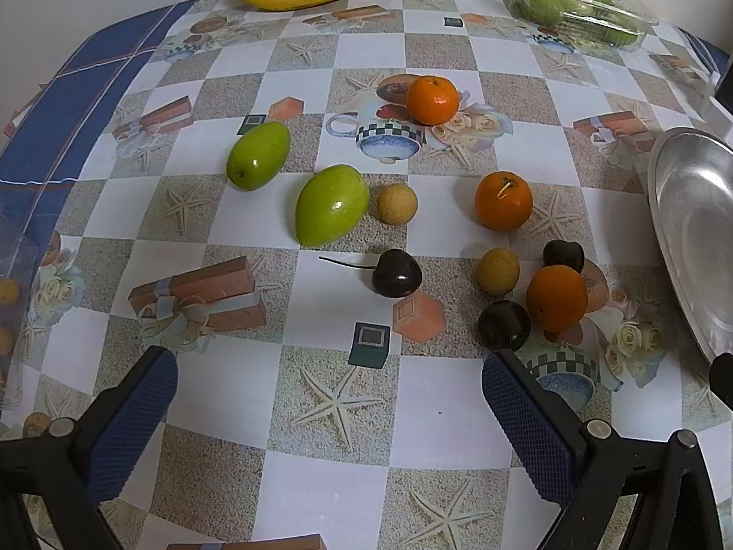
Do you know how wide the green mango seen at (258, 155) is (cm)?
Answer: 3.6 cm.
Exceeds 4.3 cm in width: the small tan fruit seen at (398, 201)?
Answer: No.
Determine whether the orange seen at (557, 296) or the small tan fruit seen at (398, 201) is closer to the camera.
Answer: The orange.
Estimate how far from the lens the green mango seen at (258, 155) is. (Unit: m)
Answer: 0.234 m.
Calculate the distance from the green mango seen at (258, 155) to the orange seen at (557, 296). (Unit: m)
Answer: 0.197 m.
